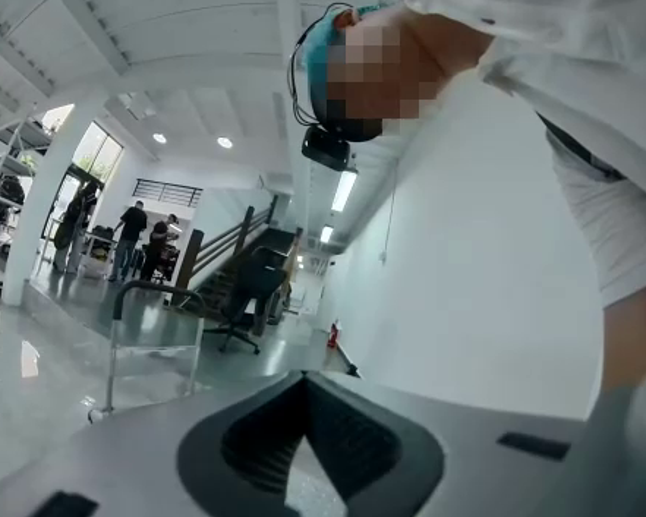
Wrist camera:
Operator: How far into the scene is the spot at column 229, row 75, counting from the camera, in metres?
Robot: 1.55 metres from the camera.
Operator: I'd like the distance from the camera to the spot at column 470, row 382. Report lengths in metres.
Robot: Roughly 0.73 metres.
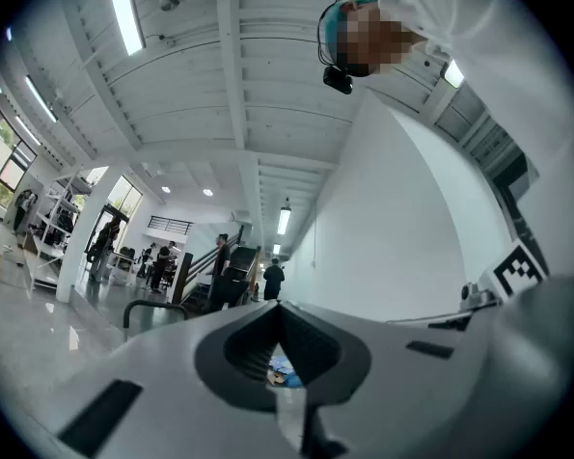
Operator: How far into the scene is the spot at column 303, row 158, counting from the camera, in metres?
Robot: 1.81 metres from the camera.
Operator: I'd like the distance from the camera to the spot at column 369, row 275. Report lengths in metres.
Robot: Roughly 0.91 metres.
